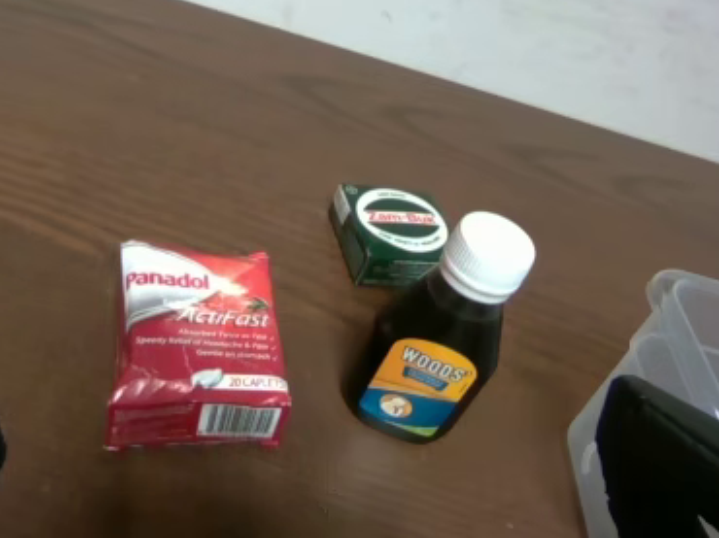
How far are the fingers' ends from the white cap located at (488, 249)?
(1) 148 mm
(2) 68 mm
=> 1
How much does the wrist need to advance for the fingertips to be even with the small green box located at (389, 226)?
(1) 243 mm
(2) 137 mm
=> 1
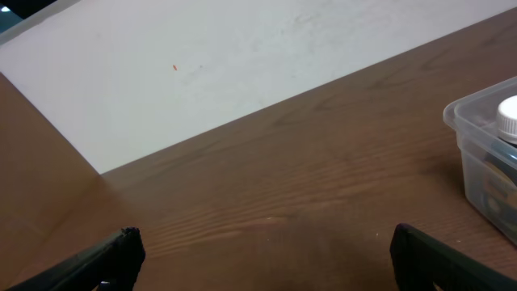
How far are the fingers' ends from the white cap located at (503, 124)?
(1) 180 mm
(2) 393 mm
=> 1
How much does the wrist need to advance for the fingertips to be even with the container located at (489, 154)?
(1) 44 mm
(2) 92 mm
(3) 194 mm
=> 2
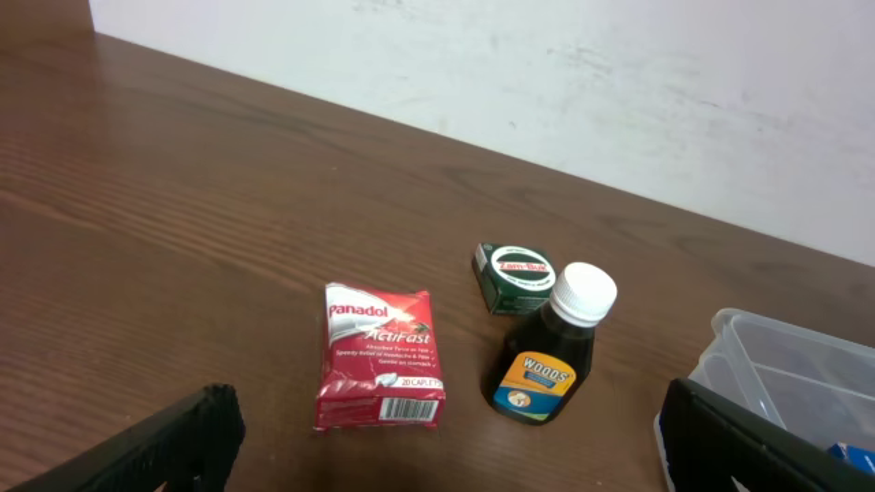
How far are the fingers' ends from the container located at (795, 373)?
(1) 278 mm
(2) 561 mm
(3) 138 mm
=> 1
How much does the wrist need to advance for the fingertips to be even with the red Panadol pack located at (380, 390)?
(1) 12 mm
(2) 52 mm
(3) 25 mm
(4) 109 mm
=> 4
